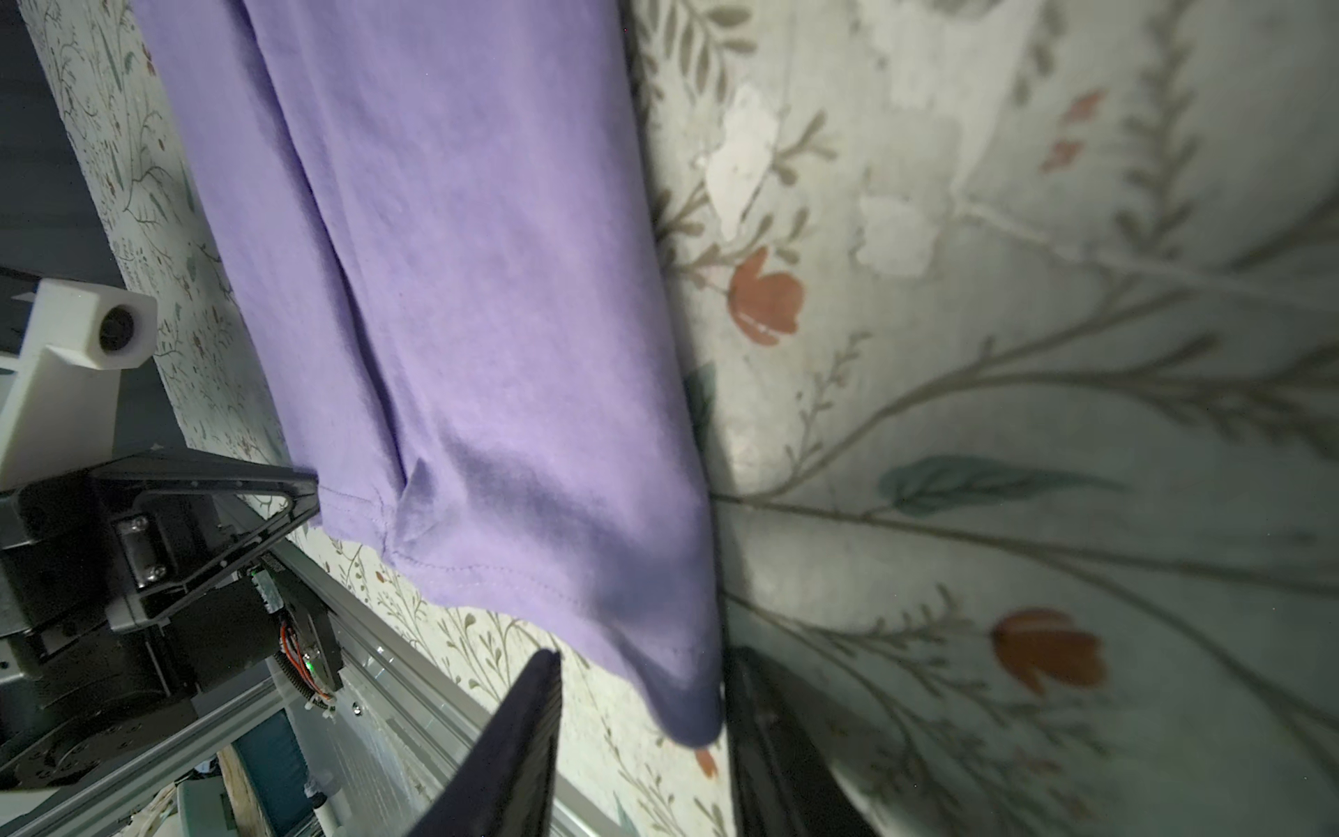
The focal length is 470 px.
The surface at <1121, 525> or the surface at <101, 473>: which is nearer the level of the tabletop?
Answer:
The one that's lower is the surface at <1121, 525>.
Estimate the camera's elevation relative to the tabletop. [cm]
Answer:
The lens's height over the tabletop is 7 cm.
